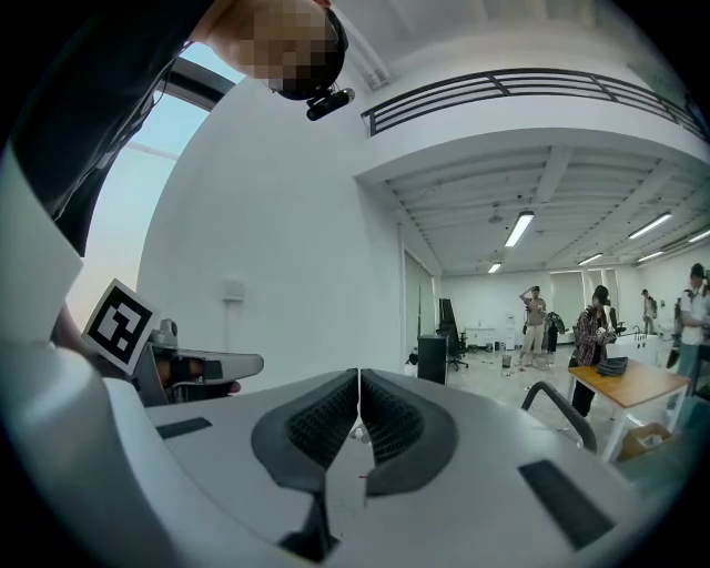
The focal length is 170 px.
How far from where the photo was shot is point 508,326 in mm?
4169

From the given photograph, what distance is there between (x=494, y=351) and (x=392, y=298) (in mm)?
4980

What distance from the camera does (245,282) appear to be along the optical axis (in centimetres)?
63.8

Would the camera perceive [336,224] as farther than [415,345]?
No

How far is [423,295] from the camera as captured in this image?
4106mm

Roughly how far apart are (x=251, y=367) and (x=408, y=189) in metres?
2.26

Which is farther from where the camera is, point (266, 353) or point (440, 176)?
point (440, 176)

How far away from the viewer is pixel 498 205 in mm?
1816

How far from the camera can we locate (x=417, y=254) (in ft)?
11.15

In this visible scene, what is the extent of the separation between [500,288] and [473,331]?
162.6 centimetres

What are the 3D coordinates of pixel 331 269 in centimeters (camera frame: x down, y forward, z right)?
(-12.5, 109.3, -18.5)

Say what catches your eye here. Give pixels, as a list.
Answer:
- cart handle (560, 406)
- hall (536, 322)

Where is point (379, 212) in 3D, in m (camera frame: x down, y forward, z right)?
(-0.859, 1.791, 0.239)

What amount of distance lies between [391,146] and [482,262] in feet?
14.72

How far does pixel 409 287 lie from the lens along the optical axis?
10.482 feet

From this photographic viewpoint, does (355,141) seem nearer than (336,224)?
No

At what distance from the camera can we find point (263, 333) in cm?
69.1

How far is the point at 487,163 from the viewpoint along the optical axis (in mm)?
1221
